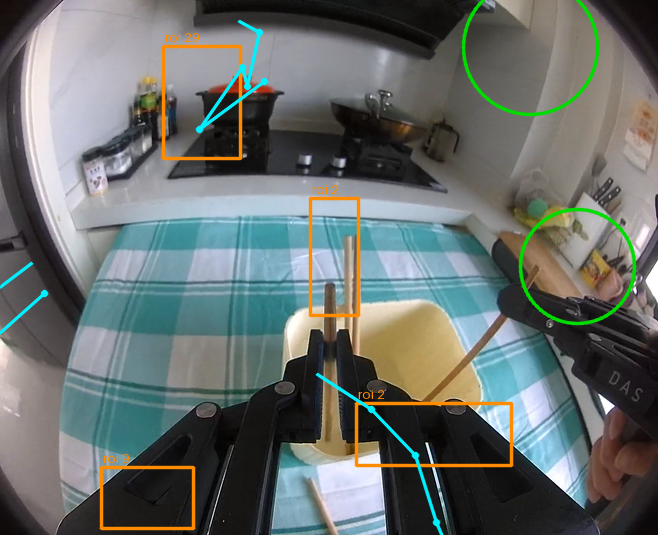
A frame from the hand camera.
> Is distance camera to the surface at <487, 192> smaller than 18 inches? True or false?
false
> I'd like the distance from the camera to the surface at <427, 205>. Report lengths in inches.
22.6 inches
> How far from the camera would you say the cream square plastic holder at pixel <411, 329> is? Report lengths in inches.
9.9 inches
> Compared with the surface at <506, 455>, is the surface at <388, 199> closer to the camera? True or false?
false
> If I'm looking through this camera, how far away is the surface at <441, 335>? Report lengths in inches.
9.1 inches
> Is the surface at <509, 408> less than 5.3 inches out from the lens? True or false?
false
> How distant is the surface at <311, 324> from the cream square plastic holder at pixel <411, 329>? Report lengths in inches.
4.3 inches
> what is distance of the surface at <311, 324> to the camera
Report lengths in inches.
8.4 inches
